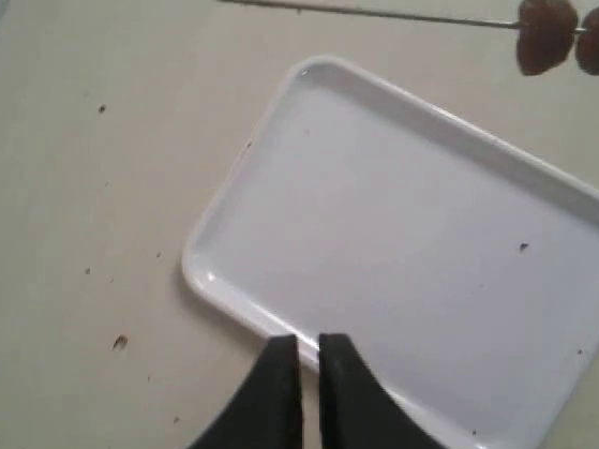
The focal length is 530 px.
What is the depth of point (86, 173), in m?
0.387
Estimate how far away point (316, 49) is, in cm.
37.6
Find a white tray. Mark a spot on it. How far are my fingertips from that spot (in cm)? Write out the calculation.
Where the fingertips would meet: pixel (307, 373), depth ~ 12.0 cm
White tray: pixel (372, 219), depth ~ 36.0 cm
Forward = object depth - fingertip depth = 36.0 - 12.0 = 24.0 cm
Right of the fingertips ~ 4.8 cm
Down from the fingertips ~ -4.1 cm
Straight-line distance = sqrt(forward**2 + right**2 + down**2) = sqrt(24.0**2 + 4.8**2 + (-4.1)**2) = 24.8 cm
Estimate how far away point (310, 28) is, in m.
0.379
